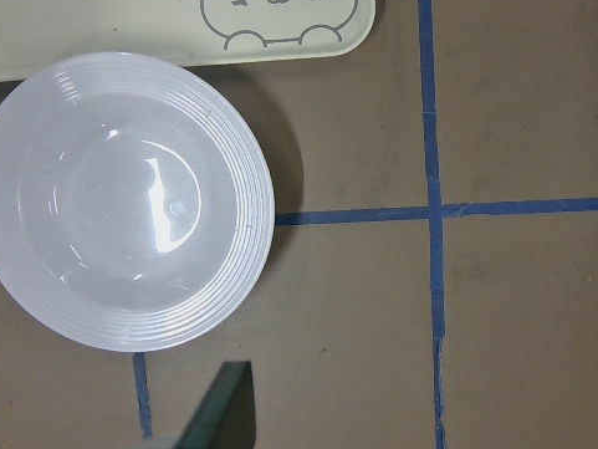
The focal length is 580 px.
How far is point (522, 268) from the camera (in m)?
0.451
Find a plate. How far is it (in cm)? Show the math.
Pixel: (118, 200)
Edges: (128, 54), (128, 352)
Span in pixels = 352 - 54 = 298 px
Actual span ≈ 22.3 cm
Depth = focal length × actual span / span in pixels = 580 × 22.3 / 298 = 43.4 cm
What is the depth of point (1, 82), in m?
0.441
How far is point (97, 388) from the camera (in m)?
0.480
